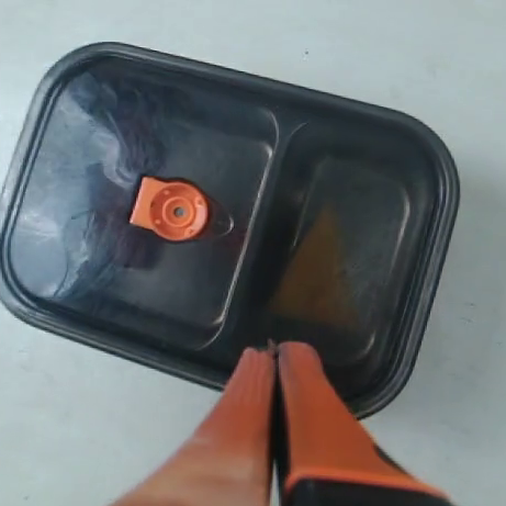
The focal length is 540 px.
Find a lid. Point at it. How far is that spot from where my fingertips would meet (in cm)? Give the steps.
Where the fingertips would meet: at (277, 385), depth ≈ 12.0 cm
Lid: at (195, 213), depth ≈ 26.4 cm
Forward = object depth − fingertip depth = 26.4 − 12.0 = 14.4 cm
Right of the fingertips ≈ -4.1 cm
Down from the fingertips ≈ -4.6 cm
Total distance = √(forward² + right² + down²) = √(14.4² + (-4.1)² + (-4.6)²) = 15.7 cm
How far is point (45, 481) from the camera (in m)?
0.334
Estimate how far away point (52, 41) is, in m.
0.363
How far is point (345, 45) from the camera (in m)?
0.332
